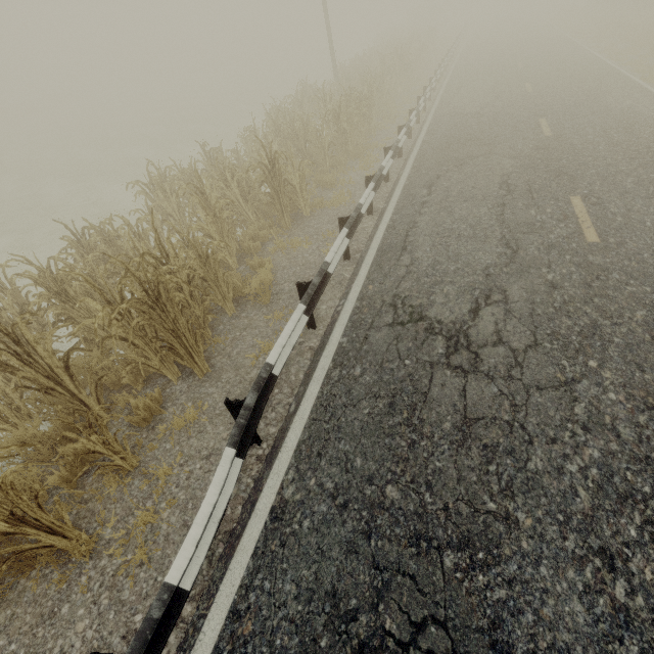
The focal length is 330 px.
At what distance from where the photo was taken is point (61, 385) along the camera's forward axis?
13.2ft

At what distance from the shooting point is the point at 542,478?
2975 mm

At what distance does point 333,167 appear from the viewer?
1073 cm

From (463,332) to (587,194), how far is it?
4.78 meters

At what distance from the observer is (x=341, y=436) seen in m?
3.66

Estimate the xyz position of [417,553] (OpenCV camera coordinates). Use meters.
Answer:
(0.76, 1.90, 2.74)

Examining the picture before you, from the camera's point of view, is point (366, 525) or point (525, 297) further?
point (525, 297)

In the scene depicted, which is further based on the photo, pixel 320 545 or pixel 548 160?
pixel 548 160

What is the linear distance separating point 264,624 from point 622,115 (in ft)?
47.0

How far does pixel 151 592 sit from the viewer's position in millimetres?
3037

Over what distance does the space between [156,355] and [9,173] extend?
28.6 metres

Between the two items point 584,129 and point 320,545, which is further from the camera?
point 584,129

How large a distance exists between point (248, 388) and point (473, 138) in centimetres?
1036

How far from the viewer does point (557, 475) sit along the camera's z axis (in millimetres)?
2973

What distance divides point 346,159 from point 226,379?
8.83m

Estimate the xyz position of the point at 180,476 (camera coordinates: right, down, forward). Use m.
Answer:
(-1.71, 1.75, 3.82)

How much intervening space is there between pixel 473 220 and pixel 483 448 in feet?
16.0

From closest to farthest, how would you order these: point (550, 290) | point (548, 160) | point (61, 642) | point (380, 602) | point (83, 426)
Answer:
point (380, 602)
point (61, 642)
point (83, 426)
point (550, 290)
point (548, 160)

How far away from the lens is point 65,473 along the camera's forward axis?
3.87 m

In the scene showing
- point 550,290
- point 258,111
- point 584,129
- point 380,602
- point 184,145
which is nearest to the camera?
point 380,602
